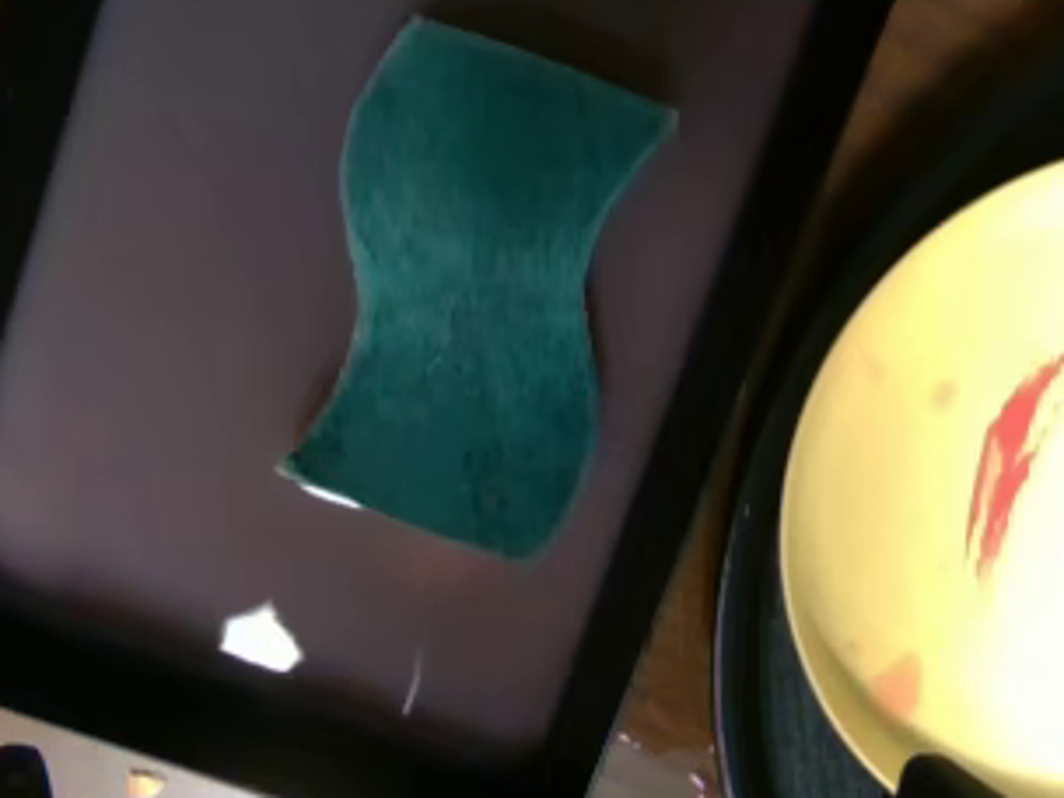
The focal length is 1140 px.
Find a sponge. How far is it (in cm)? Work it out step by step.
Position in the image: (498, 145)
Edge pixels: (411, 522), (529, 54)
Apparent size = √((529 - 411)² + (522 - 54)²) = 483 px
Real size ≈ 11.3 cm
Depth = focal length · real size / apparent size = 1140 · 11.3 / 483 = 26.7 cm
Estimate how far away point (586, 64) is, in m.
0.286
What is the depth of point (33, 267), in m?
0.295
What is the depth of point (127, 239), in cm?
29.4
